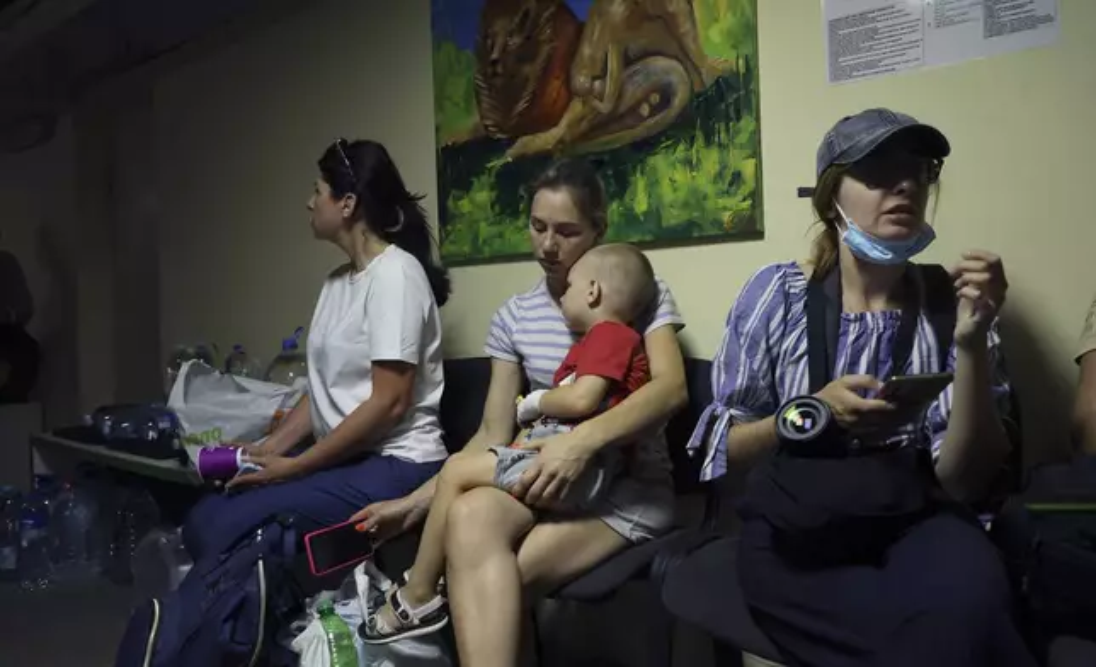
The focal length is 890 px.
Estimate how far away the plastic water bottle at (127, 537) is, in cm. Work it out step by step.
Endpoints: (140, 489), (124, 584)
Physical span ≈ 38.6 cm
Span in pixels = √((140 - 124)² + (584 - 489)²) = 96 px
Distance from the camera = focal length × physical span / span in pixels = 890 × 38.6 / 96 = 357.9 cm
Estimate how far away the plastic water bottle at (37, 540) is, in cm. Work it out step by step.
Endpoints: (35, 492), (34, 589)
Physical span ≈ 37.8 cm
Span in pixels = √((35 - 34)² + (589 - 492)²) = 97 px
Distance from the camera = focal length × physical span / span in pixels = 890 × 37.8 / 97 = 346.8 cm
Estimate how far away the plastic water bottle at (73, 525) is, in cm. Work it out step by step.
Endpoints: (67, 482), (76, 581)
Physical span ≈ 39.2 cm
Span in pixels = √((76 - 67)² + (581 - 482)²) = 99 px
Distance from the camera = focal length × physical span / span in pixels = 890 × 39.2 / 99 = 352.4 cm
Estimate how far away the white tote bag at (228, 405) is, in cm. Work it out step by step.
Endpoints: (169, 394), (301, 394)
Physical span ≈ 37.7 cm
Span in pixels = 301 - 169 = 132 px
Distance from the camera = focal length × physical span / span in pixels = 890 × 37.7 / 132 = 254.2 cm
